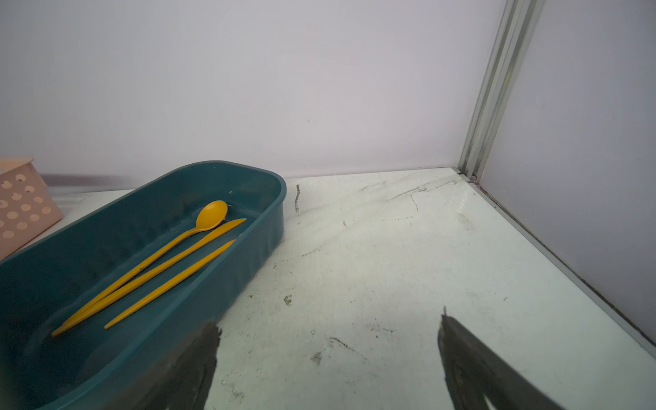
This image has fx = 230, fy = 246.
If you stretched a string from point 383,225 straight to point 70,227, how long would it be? 32.5 cm.
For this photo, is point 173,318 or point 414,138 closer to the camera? Point 173,318.
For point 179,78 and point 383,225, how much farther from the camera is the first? 5.2 cm.
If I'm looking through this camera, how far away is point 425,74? 36.9 cm.
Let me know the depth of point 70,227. 21.8 cm.
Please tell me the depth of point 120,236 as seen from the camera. 25.4 cm.
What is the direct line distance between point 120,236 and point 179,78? 22.9 cm.
